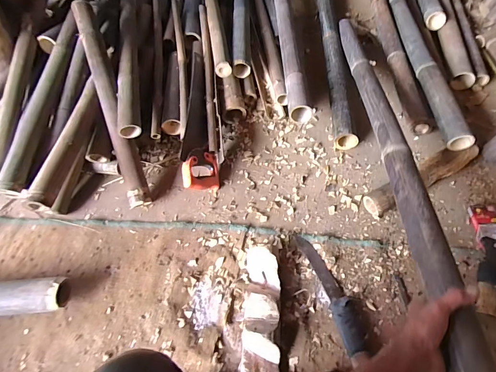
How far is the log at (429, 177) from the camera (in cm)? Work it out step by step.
Edge pixels: (365, 210), (476, 145)
Physical span ≈ 34.7 cm
Span in pixels = √((476 - 365)² + (210 - 145)²) = 129 px
Focal length ≈ 320 px
Distance from the camera = focal length · physical span / span in pixels = 320 · 34.7 / 129 = 86.1 cm
